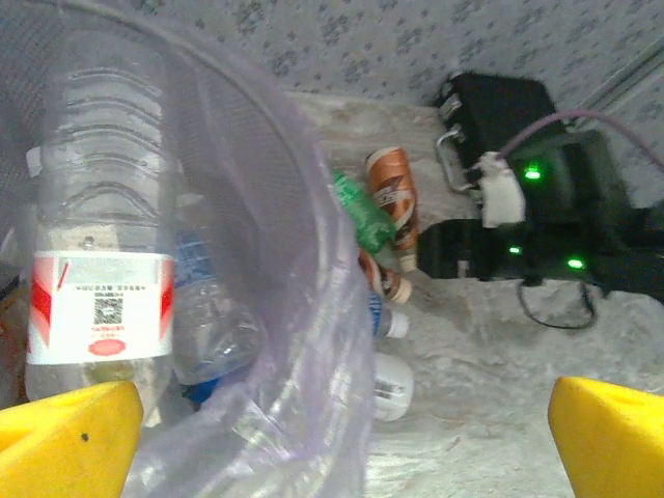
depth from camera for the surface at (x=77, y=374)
17.1 cm

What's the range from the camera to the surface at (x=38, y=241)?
17.7 cm

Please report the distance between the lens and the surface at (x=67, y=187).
18.0 cm

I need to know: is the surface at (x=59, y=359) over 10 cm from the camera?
yes

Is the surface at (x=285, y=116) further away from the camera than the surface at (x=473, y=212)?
no

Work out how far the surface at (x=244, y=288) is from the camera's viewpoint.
26.3 cm

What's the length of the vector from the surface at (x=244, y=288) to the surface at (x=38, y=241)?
11.6 cm

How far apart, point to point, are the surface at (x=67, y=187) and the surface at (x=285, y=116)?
10.5 cm

